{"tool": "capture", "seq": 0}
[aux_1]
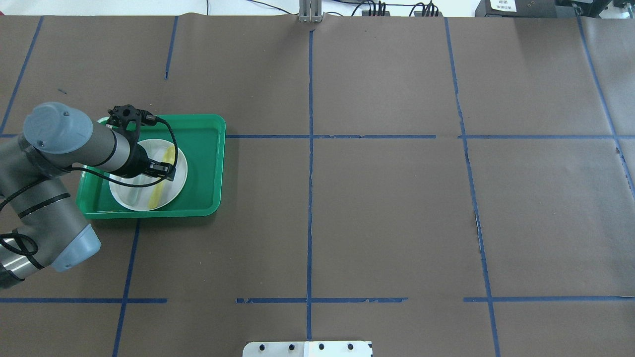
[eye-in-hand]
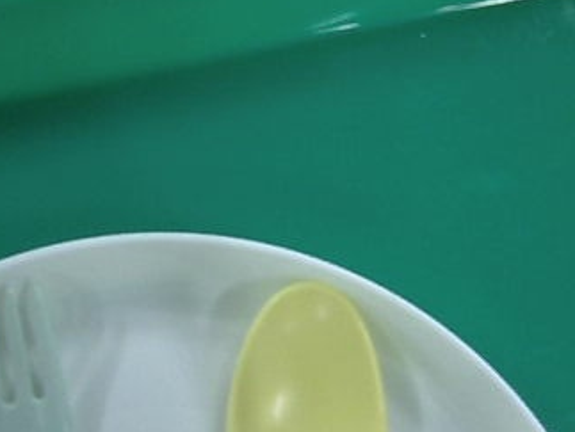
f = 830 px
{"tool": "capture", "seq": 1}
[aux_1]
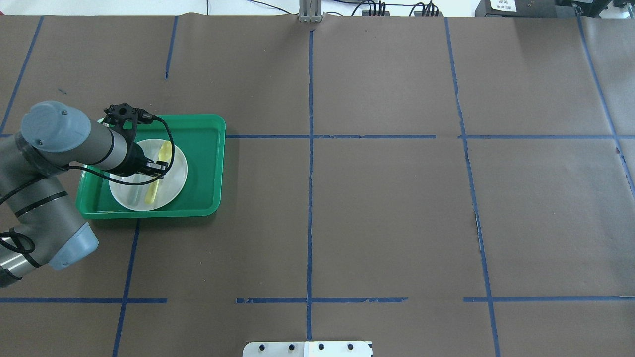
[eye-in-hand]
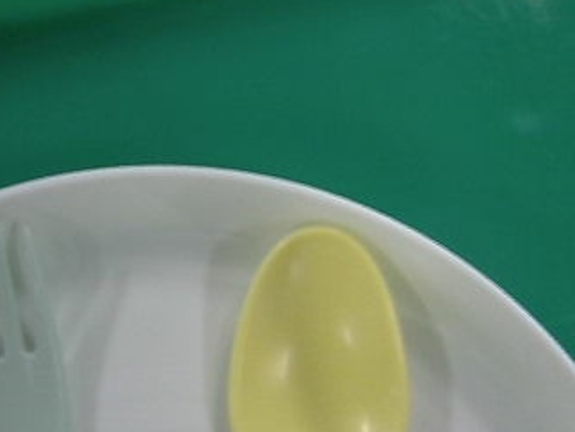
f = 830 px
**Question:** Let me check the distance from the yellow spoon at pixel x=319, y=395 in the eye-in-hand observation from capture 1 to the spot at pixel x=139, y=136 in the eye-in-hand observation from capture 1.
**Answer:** 0.066 metres.

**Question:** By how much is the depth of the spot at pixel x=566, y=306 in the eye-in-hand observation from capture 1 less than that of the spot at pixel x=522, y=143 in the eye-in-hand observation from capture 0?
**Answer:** 0.028 metres.

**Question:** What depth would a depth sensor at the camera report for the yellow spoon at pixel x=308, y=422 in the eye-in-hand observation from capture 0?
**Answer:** 0.170 metres.

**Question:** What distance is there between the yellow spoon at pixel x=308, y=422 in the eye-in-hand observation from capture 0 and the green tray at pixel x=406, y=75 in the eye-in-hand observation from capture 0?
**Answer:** 0.086 metres.

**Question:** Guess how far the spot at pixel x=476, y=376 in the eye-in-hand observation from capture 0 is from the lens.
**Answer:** 0.170 metres.

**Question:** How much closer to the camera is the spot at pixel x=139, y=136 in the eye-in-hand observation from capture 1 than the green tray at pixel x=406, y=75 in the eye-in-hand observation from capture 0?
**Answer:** 0.028 metres.

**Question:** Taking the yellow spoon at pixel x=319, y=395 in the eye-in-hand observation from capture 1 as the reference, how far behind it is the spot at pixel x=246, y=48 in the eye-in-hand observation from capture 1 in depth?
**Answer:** 0.026 metres.

